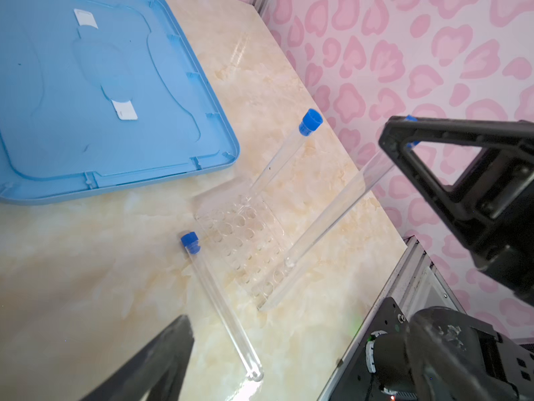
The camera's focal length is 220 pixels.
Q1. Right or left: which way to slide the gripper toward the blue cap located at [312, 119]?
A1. right

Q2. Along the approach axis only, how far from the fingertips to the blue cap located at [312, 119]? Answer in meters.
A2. Around 0.144 m to go.

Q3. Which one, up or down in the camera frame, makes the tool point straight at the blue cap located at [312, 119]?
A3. I'd say up.

